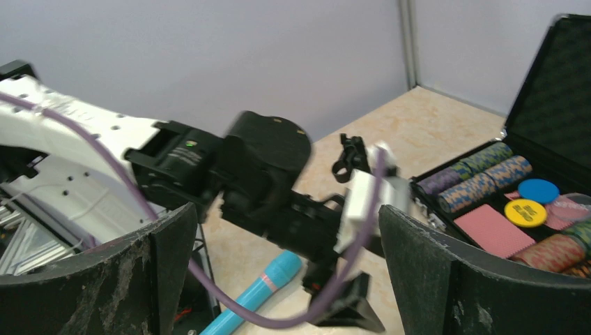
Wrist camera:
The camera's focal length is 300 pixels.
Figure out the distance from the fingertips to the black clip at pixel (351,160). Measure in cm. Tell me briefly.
roughly 28.9cm
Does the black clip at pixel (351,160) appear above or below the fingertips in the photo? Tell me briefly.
In the photo, the black clip at pixel (351,160) is above the fingertips.
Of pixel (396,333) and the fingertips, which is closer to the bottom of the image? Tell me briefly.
Pixel (396,333) is nearer the bottom of the image than the fingertips.
